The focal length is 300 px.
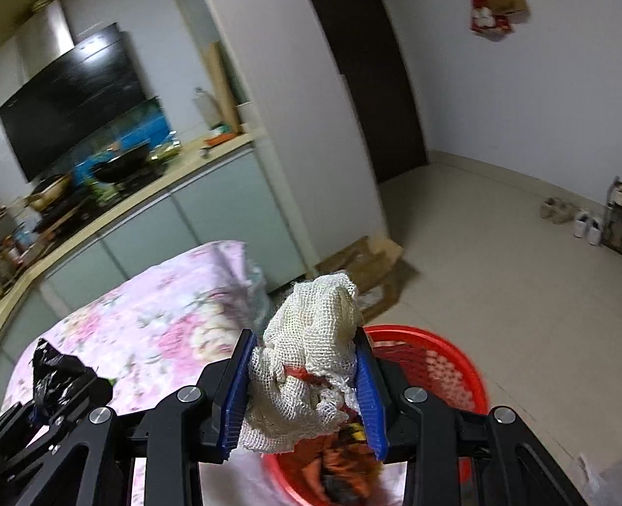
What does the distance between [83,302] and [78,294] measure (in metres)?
0.047

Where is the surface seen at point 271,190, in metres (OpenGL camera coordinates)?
(-0.165, 0.265, -1.264)

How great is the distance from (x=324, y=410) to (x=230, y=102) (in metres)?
1.200

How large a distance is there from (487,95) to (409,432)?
2.006 m

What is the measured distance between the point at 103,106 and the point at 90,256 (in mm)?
792

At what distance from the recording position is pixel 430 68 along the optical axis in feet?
5.589

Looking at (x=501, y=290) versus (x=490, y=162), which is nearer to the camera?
(x=501, y=290)

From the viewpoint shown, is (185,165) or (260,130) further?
(185,165)

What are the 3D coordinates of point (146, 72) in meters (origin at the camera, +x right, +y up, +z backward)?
(-0.881, 0.993, -1.251)

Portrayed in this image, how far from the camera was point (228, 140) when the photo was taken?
3.698 ft

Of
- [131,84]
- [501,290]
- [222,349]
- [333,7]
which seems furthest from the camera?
[333,7]

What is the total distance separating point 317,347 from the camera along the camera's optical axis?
4.08 inches

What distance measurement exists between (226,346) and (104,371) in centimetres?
23.0

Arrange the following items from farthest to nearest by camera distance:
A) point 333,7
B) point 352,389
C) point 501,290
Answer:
point 333,7, point 501,290, point 352,389

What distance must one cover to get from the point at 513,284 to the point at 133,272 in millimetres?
1600

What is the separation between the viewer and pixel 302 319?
11.5 centimetres

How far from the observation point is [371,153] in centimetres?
207.8

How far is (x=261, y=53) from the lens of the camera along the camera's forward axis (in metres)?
0.782

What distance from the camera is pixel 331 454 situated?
0.221 meters

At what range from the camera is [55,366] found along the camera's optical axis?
0.416 ft

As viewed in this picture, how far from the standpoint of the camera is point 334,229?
3.763 ft

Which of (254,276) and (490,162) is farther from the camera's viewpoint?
(490,162)

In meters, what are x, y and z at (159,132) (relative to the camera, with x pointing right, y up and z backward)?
(-0.829, 0.674, -1.431)
